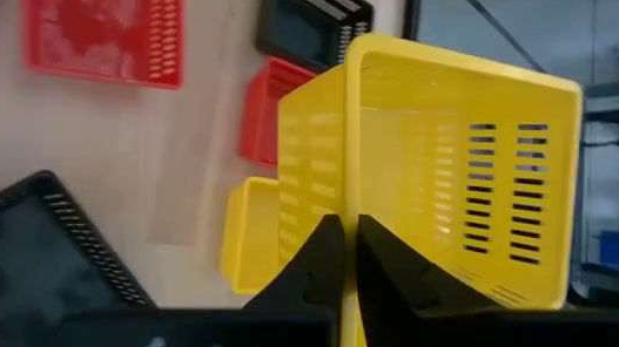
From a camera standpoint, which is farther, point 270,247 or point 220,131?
point 270,247

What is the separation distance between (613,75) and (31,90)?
4.553 m

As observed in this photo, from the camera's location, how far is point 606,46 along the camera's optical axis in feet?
11.635

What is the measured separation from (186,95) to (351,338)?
1.110 feet

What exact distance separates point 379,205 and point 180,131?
25.5 cm

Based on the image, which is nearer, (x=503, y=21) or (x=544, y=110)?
(x=544, y=110)

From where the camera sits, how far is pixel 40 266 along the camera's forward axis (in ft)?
1.003

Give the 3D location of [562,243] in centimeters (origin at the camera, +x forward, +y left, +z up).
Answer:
(17.9, -11.9, -3.3)

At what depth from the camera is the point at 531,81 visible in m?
0.154

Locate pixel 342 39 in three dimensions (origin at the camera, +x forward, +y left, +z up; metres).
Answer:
(0.505, -0.044, 0.180)

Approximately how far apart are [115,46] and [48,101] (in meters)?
0.074

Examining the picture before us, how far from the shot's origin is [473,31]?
101.13 inches

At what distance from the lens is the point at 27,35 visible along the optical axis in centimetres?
29.1

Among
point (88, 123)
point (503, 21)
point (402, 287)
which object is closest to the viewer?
point (402, 287)

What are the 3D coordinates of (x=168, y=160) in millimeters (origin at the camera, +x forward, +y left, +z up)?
(374, 139, 13)

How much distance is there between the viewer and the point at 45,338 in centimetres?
31.0

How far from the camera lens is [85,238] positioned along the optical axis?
1.027 ft

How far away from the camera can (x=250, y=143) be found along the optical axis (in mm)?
392

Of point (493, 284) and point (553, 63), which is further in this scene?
point (553, 63)

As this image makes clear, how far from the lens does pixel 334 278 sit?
2.67 inches

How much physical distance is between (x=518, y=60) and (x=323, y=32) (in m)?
3.178

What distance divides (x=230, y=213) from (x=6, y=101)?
20.8 cm

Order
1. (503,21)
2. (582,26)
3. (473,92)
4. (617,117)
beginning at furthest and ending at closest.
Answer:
(582,26)
(503,21)
(617,117)
(473,92)
